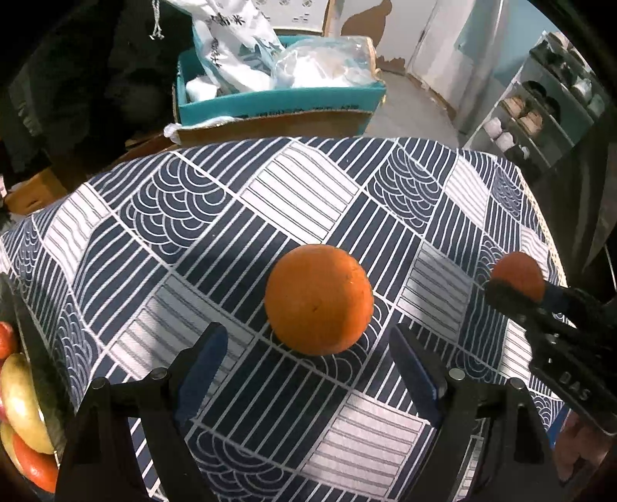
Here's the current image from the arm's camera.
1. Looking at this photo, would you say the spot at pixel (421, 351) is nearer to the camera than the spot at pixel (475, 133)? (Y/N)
Y
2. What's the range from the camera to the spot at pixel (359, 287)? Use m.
0.118 m
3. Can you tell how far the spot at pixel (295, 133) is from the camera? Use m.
0.360 m
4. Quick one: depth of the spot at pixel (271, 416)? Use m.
0.127 m
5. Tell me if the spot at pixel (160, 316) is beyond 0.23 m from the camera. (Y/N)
N
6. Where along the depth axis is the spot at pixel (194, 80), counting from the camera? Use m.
0.304 m
